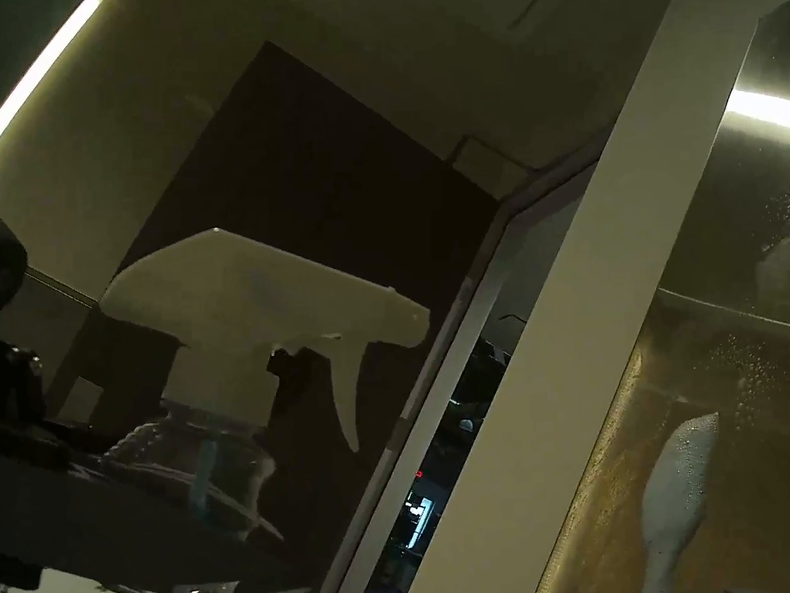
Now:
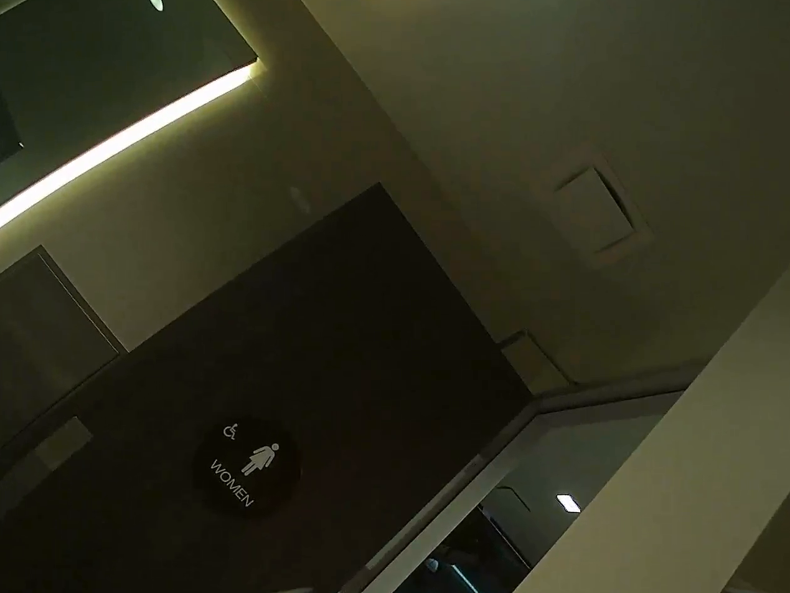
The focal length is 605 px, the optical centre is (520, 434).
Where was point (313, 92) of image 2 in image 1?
out of view
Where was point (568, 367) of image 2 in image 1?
[522, 158]
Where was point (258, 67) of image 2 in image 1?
out of view
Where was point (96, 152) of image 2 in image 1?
out of view
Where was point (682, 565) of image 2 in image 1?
[674, 201]
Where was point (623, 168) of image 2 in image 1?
out of view
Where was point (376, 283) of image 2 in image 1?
[303, 141]
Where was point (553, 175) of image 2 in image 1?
out of view
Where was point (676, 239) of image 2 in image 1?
out of view
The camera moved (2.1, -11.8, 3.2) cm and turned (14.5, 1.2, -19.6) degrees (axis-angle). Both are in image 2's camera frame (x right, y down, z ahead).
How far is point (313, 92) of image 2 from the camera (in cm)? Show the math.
In image 1: out of view, so can't triangulate
Depth ≈ 202.0 cm
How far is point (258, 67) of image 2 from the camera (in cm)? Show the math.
In image 1: out of view, so can't triangulate
Depth ≈ 193.6 cm
